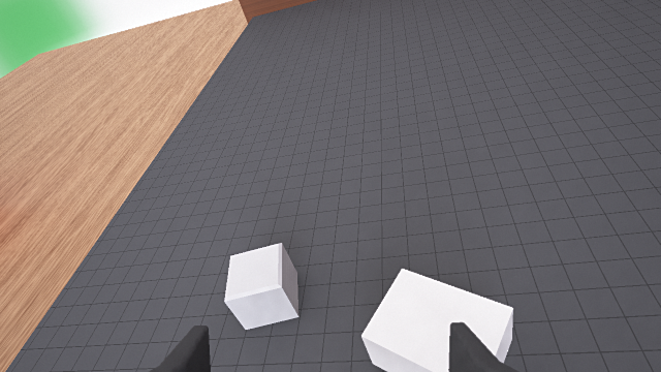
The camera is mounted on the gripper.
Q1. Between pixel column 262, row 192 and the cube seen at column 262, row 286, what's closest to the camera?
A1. the cube seen at column 262, row 286

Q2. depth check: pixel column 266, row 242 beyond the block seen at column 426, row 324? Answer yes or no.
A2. yes

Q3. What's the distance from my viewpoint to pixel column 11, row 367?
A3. ~214 mm

